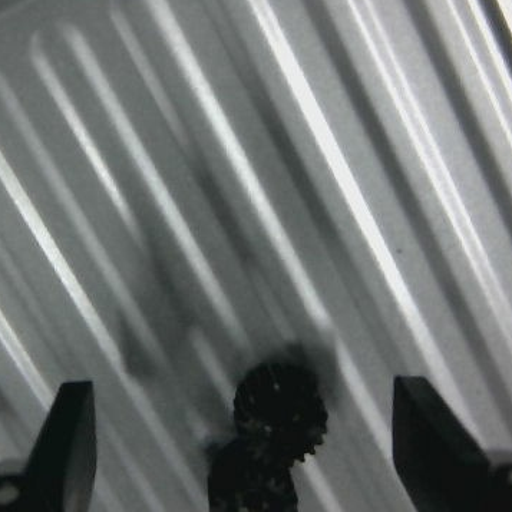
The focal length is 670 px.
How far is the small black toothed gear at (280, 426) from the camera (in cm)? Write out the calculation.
True size ≈ 2.3 cm
Endpoints: (280, 363), (280, 463)
Apparent size = 463 - 363 = 100 px
Distance = focal length × true size / apparent size = 670 × 2.3 / 100 = 15.4 cm
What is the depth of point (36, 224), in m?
0.157
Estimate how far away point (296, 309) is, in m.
0.162
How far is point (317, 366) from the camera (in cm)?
16.5
